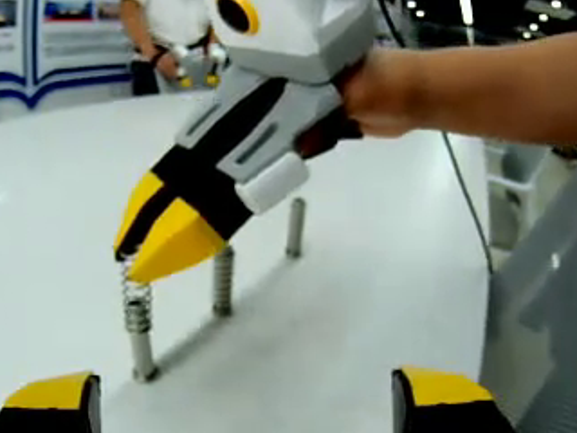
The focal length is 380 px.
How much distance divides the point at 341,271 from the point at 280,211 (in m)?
0.140

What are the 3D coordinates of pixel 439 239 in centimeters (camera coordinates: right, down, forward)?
(18.5, 2.9, 44.3)

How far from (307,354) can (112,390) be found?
5.19 inches

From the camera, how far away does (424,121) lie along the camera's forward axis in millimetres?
226

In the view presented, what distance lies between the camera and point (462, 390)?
0.295 ft

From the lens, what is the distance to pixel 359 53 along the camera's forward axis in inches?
7.00

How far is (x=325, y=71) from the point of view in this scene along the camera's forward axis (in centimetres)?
16.6

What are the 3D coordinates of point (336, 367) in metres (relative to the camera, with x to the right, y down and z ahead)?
(0.035, 0.102, 0.246)

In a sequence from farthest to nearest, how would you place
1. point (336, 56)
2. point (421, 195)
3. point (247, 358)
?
point (421, 195), point (247, 358), point (336, 56)

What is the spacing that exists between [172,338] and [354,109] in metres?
0.192

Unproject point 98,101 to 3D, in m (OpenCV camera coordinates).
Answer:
(-1.304, -0.794, 2.324)

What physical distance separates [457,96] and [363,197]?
0.342 meters

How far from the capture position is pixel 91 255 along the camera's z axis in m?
0.328

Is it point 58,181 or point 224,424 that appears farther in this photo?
point 58,181

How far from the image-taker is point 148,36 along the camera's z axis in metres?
1.319

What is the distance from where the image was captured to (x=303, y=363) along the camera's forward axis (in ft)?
0.807

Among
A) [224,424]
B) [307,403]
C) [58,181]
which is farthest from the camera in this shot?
[58,181]

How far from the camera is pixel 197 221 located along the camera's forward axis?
164 mm

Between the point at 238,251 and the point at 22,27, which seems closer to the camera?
the point at 238,251

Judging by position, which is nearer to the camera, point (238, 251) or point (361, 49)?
point (361, 49)

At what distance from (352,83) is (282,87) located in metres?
0.039

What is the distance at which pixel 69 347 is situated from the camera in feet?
0.725

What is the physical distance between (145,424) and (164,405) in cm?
1.9
